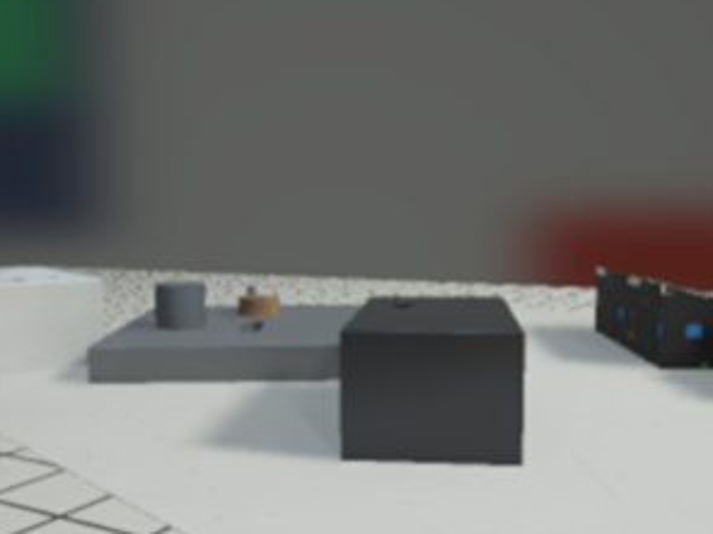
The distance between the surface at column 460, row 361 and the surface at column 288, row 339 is 13.7 centimetres.
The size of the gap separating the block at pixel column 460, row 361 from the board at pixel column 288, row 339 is 2.0 centimetres.
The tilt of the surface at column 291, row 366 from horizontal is 90°.
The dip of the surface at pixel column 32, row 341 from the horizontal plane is 90°.
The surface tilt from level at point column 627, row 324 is 90°.
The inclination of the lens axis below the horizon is 4°.
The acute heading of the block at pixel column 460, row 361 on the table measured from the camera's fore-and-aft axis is 6°.
